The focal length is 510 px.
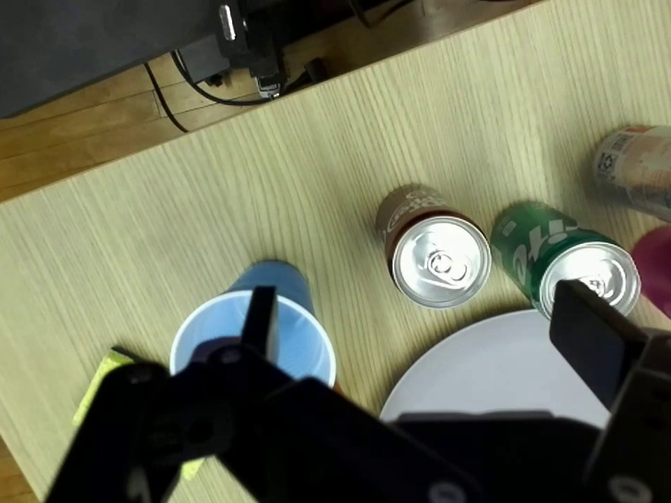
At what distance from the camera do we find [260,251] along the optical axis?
0.393 meters

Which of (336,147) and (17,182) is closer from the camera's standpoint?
(336,147)

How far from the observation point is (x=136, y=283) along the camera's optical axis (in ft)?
1.314

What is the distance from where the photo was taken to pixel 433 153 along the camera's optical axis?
0.373 meters

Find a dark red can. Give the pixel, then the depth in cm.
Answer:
(440, 262), 27.8 cm

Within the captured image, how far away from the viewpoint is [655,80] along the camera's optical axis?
360 mm

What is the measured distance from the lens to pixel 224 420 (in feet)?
0.377

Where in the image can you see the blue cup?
(277,276)

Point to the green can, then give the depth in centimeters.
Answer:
(521, 240), 32.8 centimeters

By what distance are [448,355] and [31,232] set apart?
0.340 m

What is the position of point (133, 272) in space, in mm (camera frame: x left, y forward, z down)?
(159, 398, 17)

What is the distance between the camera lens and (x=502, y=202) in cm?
38.5

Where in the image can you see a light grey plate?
(489,370)

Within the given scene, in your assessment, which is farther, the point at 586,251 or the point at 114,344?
the point at 114,344

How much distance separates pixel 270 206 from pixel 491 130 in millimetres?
169

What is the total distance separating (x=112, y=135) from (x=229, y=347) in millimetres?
1227

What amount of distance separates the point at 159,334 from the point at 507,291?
10.97 inches

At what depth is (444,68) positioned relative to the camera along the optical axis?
358mm

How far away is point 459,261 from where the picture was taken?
0.912ft

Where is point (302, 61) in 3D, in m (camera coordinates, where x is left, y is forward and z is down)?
(0.070, 1.099, -0.409)

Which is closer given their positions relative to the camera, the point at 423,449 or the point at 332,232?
the point at 423,449
